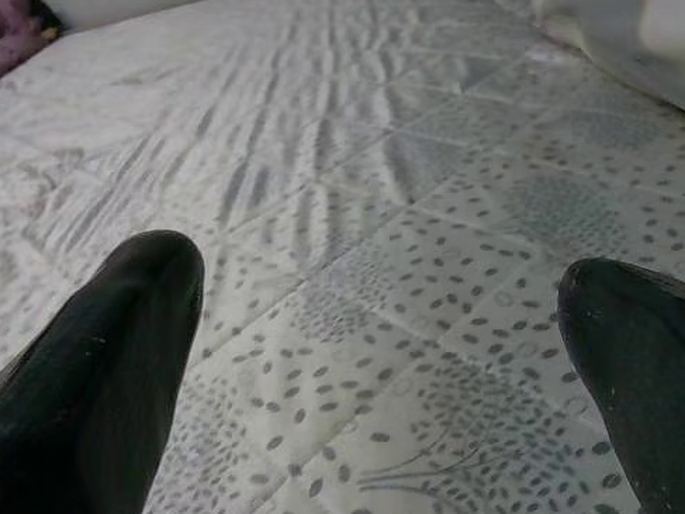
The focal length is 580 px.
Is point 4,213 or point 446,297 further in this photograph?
point 4,213

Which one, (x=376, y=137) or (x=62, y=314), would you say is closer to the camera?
(x=62, y=314)

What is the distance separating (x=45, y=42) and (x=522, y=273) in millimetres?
1352

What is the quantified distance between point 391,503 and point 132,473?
0.613 feet

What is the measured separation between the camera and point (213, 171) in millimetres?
545

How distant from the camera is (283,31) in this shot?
0.920 metres

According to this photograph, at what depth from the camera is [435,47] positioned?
2.294ft

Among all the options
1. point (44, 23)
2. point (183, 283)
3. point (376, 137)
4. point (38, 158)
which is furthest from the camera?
point (44, 23)

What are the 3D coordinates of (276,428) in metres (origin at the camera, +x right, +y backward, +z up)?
(-0.033, -0.284, -0.084)

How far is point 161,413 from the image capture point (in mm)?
85

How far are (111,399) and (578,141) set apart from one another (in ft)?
1.477

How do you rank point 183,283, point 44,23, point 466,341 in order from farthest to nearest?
point 44,23
point 466,341
point 183,283

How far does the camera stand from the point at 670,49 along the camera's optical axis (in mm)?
394

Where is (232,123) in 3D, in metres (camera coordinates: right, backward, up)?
(-0.124, -0.639, 0.151)

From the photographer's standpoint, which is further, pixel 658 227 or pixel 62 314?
pixel 658 227

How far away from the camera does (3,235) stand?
54.3cm

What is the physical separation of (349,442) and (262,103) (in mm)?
493

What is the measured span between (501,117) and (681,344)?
468 mm

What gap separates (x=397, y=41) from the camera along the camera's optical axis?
74.8 cm

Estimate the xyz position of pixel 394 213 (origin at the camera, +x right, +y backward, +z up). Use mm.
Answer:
(37, -415, 32)

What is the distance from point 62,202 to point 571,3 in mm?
550

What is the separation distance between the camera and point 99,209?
53.8 centimetres

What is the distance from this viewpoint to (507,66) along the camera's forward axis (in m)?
0.601
